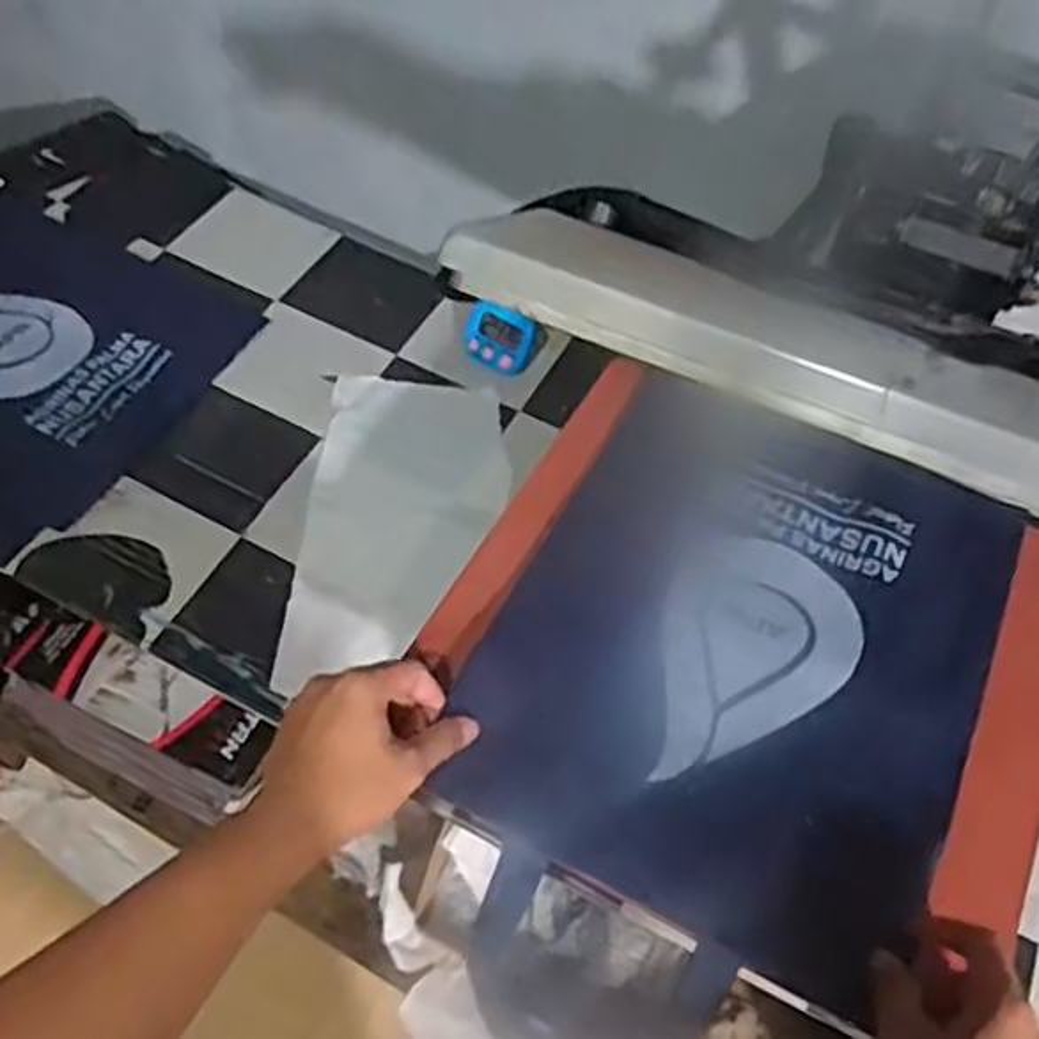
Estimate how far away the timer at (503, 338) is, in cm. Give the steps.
Edge pixels: (466, 321), (535, 356)
Actual size ≈ 7.7 cm
Size in the image = sqrt((535 - 466)^2 + (356 - 321)^2) = 77 px
Focal length ≈ 1000 px
Depth = focal length * actual size / size in the image = 1000 * 7.7 / 77 = 100.0 cm
